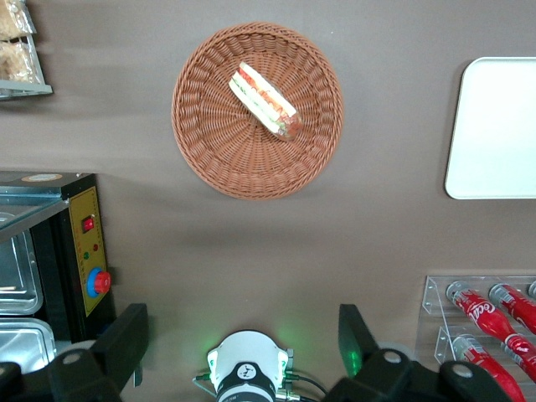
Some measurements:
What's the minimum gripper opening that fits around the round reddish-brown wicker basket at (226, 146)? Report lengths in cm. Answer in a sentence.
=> The span of the round reddish-brown wicker basket at (226, 146) from edge to edge is 29.1 cm.
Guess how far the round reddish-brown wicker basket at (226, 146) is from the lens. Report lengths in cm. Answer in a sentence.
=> The round reddish-brown wicker basket at (226, 146) appears at a camera distance of 61.1 cm.
